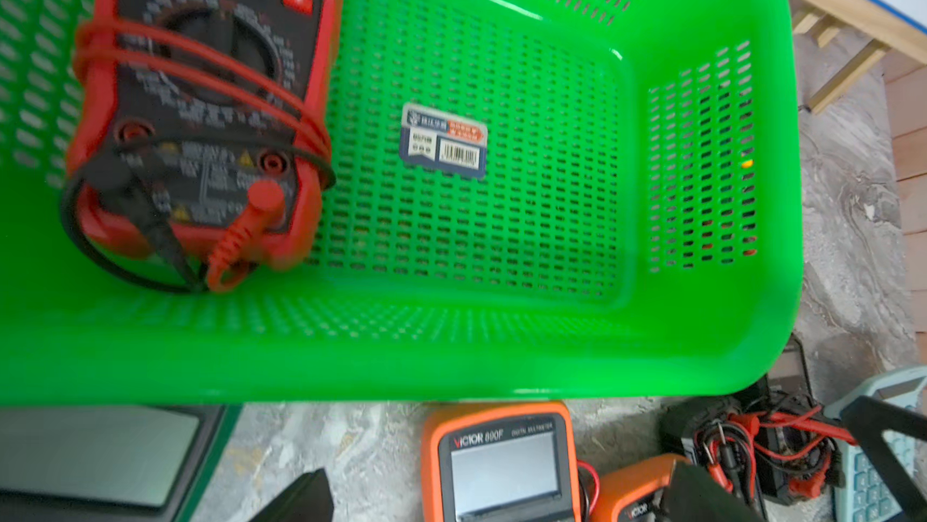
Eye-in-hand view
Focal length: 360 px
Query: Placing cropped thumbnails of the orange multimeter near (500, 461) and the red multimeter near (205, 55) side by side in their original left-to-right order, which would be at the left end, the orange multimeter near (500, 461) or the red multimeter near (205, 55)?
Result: the red multimeter
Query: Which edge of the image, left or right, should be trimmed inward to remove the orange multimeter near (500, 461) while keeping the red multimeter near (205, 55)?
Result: right
